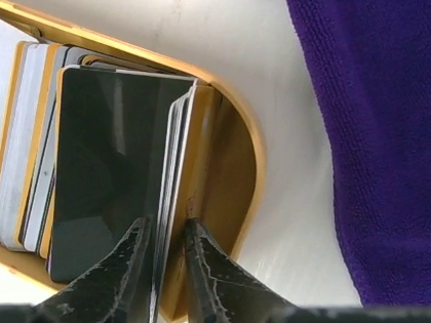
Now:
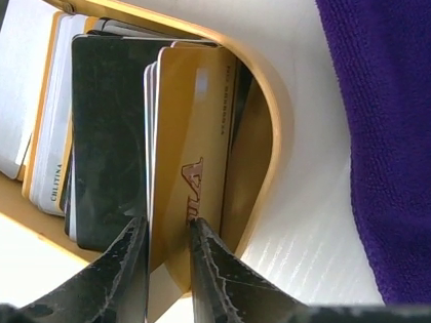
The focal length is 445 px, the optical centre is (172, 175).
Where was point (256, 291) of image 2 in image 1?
on the gripper
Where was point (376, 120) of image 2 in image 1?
[359, 153]
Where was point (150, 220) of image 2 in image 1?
moved
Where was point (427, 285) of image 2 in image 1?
[408, 301]
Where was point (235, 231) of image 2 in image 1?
hidden
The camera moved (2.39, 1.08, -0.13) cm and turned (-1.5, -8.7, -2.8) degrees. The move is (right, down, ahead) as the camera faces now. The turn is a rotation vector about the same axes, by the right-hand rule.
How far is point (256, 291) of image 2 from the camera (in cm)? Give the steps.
Match in image 1: it moves with the camera, so can't triangulate
Estimated depth ≈ 8.5 cm
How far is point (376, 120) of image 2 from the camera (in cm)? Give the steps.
Match in image 1: (359, 153)
Lens distortion: small
With the camera's turn undone = (359, 153) rotated by (1.5, 8.7, 2.8) degrees = (446, 151)
Parallax in x = 446 - 376 = 70 px
Pixels from centre = 446 - 172 = 274 px
Depth = (focal length · move right - pixels from centre · move ahead) / parallax = (445 · 2.39 - 274 · (-0.13)) / 70 = (1063.55 - (-35.62)) / 70 = 1099.17 / 70 = 15.7 cm
